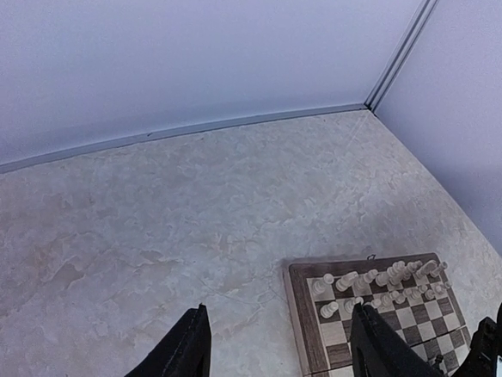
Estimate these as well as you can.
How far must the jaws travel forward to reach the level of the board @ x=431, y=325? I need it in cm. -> 16.7
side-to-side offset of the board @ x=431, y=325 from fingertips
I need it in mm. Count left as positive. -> -228
